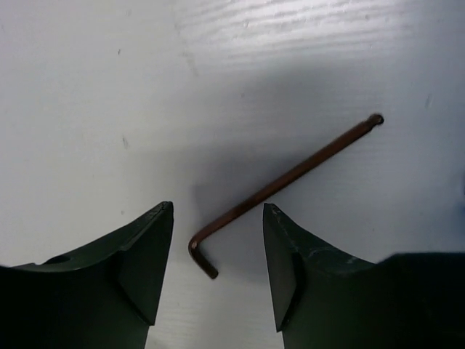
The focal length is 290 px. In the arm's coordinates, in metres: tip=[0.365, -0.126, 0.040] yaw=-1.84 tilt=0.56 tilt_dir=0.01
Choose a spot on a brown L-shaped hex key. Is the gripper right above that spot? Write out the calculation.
Brown L-shaped hex key: at (365, 126)
Where the gripper would land: (226, 188)
Offset right in the image ≈ 0.073 m
Offset up in the image ≈ 0.041 m
Image right, in the arm's axes = (cos(yaw), sin(yaw)) = (cos(-1.84), sin(-1.84)) = (-0.266, -0.964)
Image up, in the arm's axes = (-sin(yaw), cos(yaw)) = (0.964, -0.266)
Move = offset right × image right + offset up × image up = 0.073 × (-0.266, -0.964) + 0.041 × (0.964, -0.266) = (0.020, -0.081) m
Goal = tip + move = (0.365, -0.126) + (0.020, -0.081) = (0.385, -0.207) m
Distance to move = √(0.020² + (-0.081)²) = 0.083 m
Lined up (within 0.02 m)? 0.083 ≥ 0.02, so no
